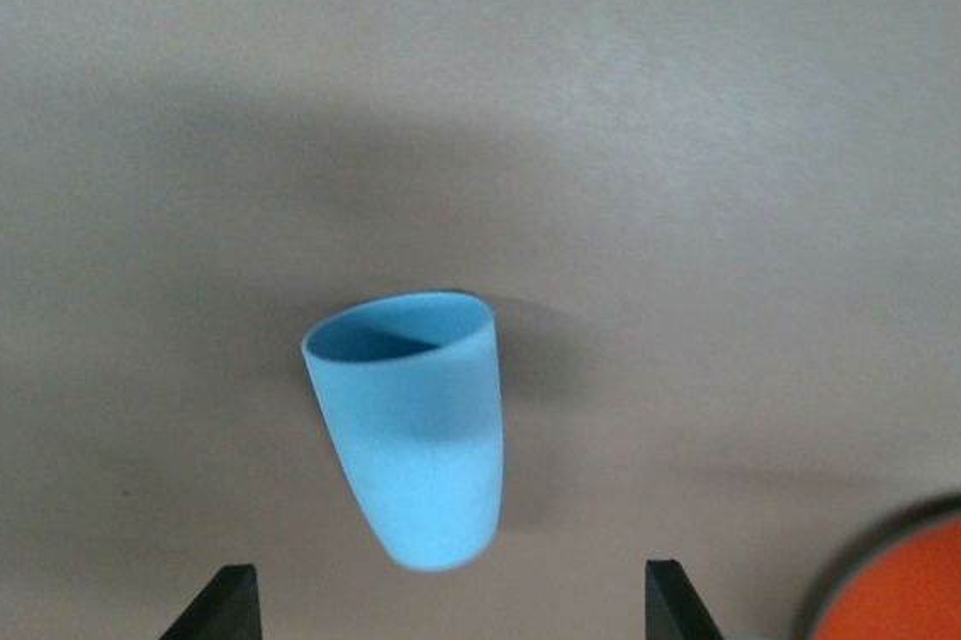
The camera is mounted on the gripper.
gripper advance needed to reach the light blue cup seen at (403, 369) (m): 0.073
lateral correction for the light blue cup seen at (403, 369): left
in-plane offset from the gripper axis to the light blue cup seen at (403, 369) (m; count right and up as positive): -0.021, 0.039
